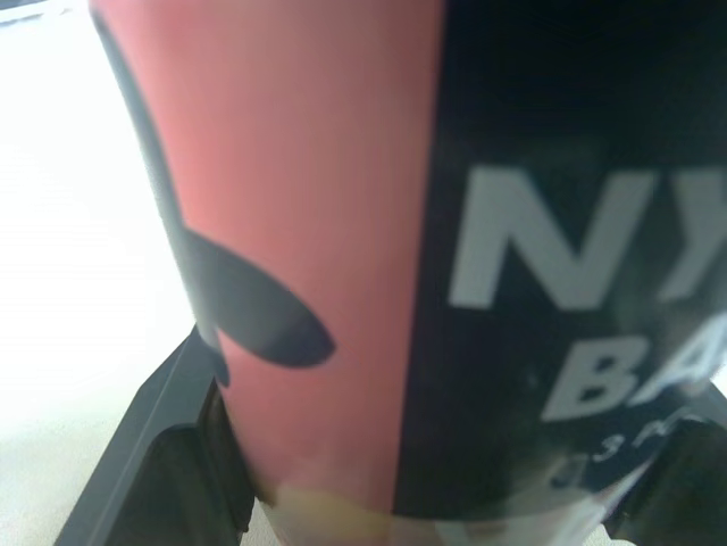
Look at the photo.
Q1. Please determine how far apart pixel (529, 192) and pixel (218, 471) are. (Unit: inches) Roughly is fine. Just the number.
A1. 2

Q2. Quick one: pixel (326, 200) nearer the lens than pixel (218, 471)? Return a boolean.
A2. true

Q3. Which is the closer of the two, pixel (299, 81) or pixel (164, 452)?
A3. pixel (299, 81)

